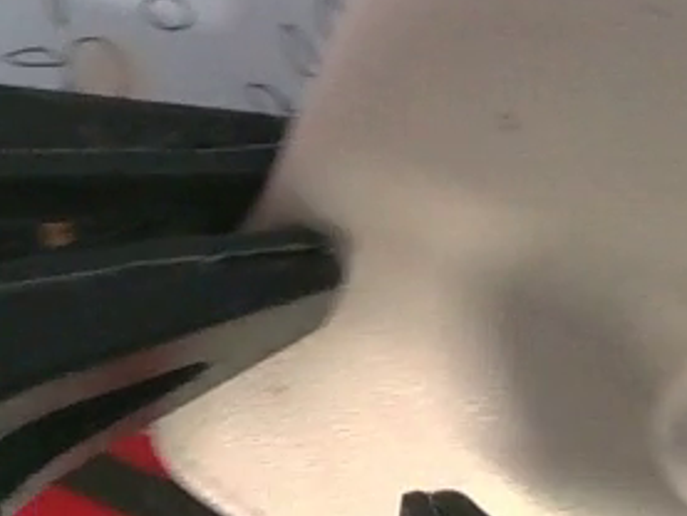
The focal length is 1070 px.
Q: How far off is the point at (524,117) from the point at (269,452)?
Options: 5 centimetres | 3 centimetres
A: 5 centimetres
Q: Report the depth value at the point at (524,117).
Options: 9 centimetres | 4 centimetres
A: 9 centimetres
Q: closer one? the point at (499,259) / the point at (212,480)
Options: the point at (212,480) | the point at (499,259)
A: the point at (499,259)
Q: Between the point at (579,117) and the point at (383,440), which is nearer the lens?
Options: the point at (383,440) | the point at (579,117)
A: the point at (579,117)
